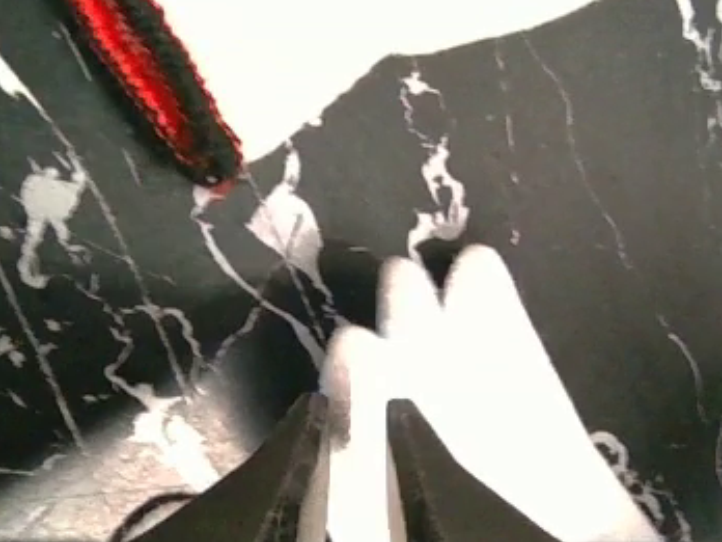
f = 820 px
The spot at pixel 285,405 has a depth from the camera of 17.4 cm.
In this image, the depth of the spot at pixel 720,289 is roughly 27.0 cm.
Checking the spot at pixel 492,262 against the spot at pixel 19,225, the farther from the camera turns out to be the spot at pixel 492,262.
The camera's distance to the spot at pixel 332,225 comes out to 17.7 cm.
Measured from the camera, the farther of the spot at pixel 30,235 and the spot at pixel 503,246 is the spot at pixel 503,246.
